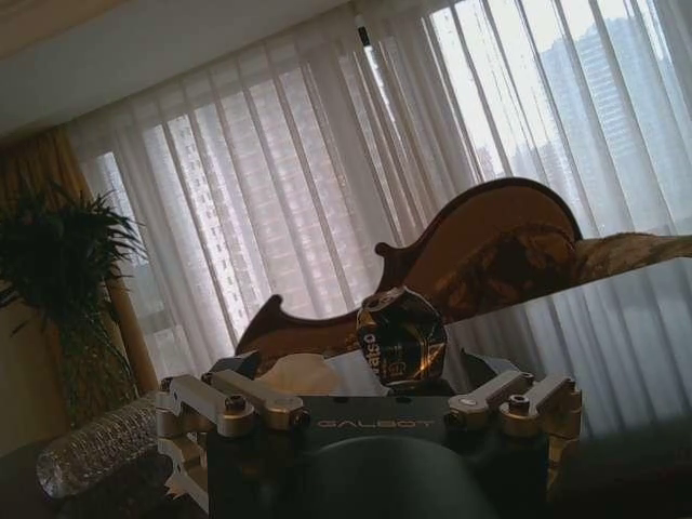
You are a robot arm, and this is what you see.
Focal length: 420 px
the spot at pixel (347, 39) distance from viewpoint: 2.491 meters
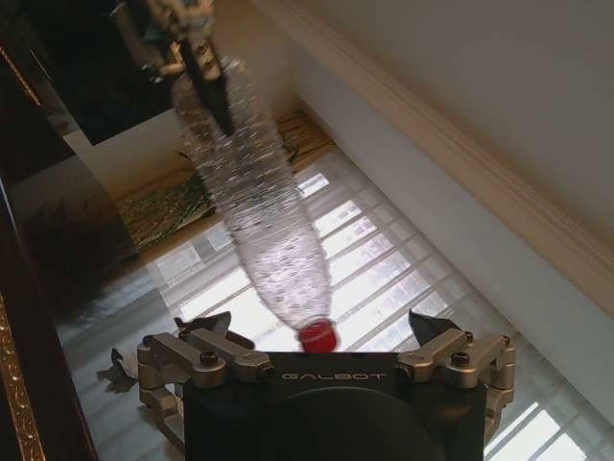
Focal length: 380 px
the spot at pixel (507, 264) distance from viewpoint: 2.018 meters
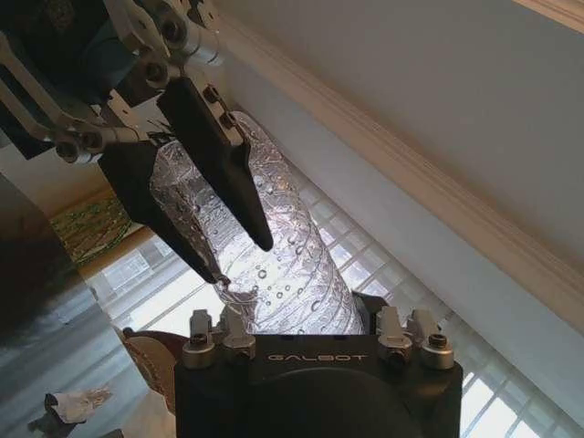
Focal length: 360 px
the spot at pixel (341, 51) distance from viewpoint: 2.126 meters
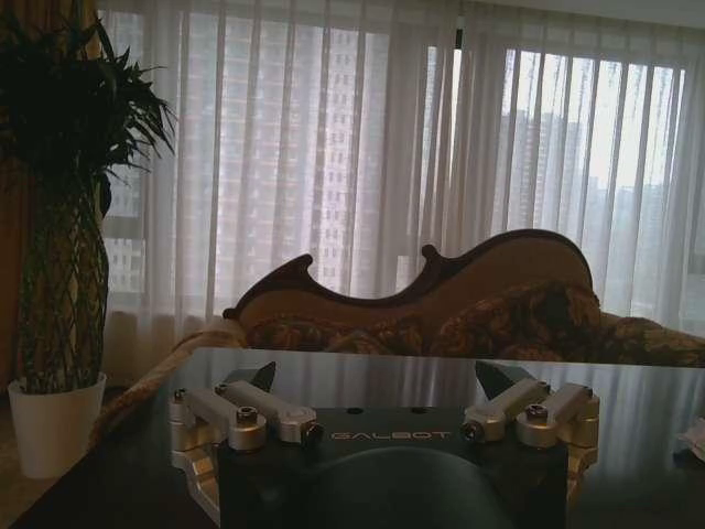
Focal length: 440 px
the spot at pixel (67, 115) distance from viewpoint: 1.559 meters
